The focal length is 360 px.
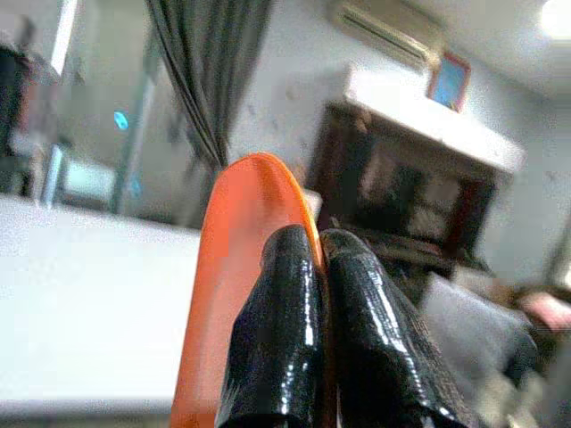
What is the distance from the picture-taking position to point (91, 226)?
2.714 ft

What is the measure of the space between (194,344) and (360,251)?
6.82 inches

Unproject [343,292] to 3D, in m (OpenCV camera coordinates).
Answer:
(0.011, 0.016, 0.068)

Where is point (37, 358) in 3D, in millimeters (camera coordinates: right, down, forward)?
(-232, 140, 338)

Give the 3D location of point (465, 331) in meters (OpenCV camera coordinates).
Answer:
(0.517, 0.352, 1.040)

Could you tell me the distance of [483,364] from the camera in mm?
987

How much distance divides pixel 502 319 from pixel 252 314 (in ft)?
3.744

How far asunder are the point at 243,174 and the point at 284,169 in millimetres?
48

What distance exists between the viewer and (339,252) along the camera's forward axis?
0.078 m

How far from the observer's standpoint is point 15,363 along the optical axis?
0.325 metres

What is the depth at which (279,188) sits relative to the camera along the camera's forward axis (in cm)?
12.8

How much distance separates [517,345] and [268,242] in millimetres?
1140

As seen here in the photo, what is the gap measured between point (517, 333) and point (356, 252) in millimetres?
1127

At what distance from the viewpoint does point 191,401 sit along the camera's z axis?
205 millimetres

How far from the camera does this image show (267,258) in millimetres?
76

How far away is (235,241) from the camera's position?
0.188m

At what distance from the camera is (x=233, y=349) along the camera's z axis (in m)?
0.063
